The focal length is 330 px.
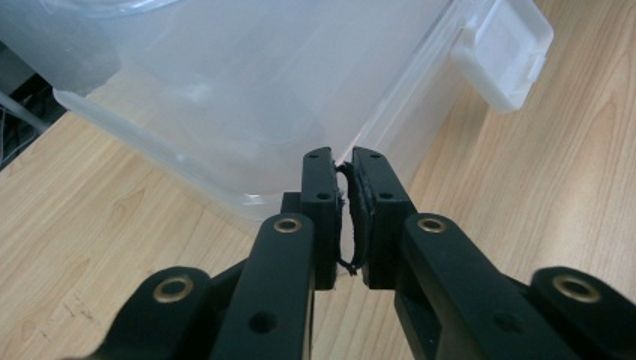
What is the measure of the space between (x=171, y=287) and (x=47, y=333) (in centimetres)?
25.0

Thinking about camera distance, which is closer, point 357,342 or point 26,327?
point 357,342

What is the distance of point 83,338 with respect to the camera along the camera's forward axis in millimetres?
220

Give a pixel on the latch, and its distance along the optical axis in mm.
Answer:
(506, 51), 185 mm

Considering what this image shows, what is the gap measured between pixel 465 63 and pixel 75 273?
1.002 ft

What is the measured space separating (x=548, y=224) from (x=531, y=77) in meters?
0.086

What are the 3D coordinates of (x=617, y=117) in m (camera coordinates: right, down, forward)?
(0.200, -0.042, 0.216)

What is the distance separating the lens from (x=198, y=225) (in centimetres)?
24.6

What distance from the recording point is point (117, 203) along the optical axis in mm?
277

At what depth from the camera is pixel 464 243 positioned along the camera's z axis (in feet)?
0.226

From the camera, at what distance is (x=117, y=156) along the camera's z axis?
1.008 feet

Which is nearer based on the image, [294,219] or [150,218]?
[294,219]

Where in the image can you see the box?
(225,90)

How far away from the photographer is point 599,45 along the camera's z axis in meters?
0.250

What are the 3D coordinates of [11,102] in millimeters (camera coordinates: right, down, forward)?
(-1170, -296, 1233)

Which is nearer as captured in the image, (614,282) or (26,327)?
(614,282)

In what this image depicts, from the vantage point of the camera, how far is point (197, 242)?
239 mm

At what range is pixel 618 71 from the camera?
9.24 inches

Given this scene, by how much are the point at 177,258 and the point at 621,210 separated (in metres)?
0.284
